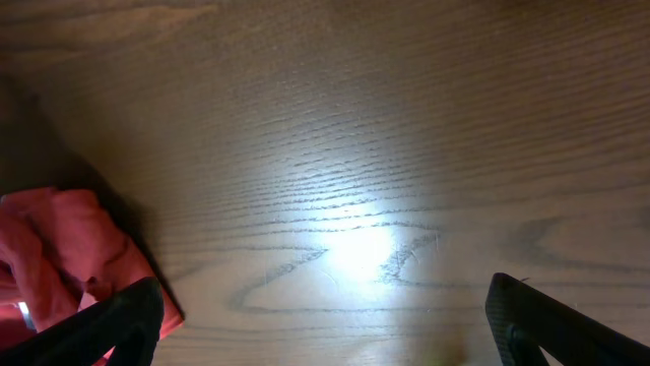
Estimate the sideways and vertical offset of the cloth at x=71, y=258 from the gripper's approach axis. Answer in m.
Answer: You'd move 0.191 m to the left and 0.085 m down.
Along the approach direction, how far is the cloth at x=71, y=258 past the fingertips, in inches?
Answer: Looks like 5.0 in.
